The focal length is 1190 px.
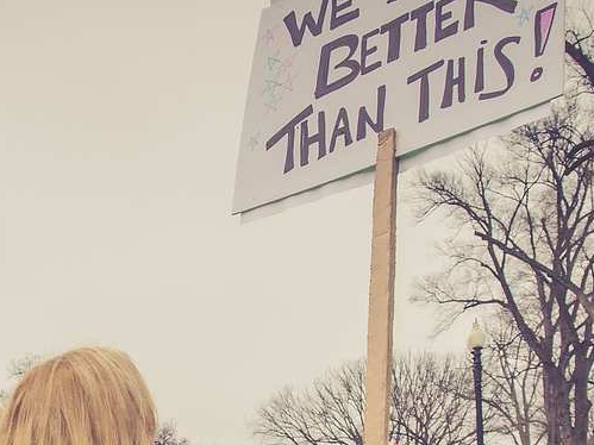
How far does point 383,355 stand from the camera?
3665 millimetres

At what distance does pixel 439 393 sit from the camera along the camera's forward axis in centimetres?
5222

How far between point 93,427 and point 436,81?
2.37 m

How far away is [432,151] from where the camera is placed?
415 cm

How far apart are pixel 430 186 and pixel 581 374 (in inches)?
237

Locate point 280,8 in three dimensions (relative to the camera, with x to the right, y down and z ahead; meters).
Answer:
(-0.07, -0.86, 4.80)

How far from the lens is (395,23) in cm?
437

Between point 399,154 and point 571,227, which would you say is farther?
point 571,227

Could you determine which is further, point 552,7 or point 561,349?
point 561,349

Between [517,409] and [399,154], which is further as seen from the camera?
[517,409]

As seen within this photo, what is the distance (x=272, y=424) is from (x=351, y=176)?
55362mm

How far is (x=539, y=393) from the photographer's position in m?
42.3

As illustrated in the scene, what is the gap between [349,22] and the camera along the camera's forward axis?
14.7 feet

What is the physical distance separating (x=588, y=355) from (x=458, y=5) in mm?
28734

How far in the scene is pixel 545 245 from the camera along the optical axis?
1207 inches

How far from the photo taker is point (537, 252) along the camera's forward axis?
30773 mm

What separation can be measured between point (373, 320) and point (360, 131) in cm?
85

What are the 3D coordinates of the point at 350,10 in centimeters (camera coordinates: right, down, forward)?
(20, -80, 450)

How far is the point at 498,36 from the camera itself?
13.6ft

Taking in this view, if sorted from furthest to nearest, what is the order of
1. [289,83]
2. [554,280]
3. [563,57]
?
1. [554,280]
2. [289,83]
3. [563,57]

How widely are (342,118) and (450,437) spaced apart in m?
50.0

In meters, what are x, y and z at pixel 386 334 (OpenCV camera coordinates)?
(0.28, 0.35, 3.70)

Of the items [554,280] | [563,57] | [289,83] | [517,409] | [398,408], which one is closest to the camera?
[563,57]
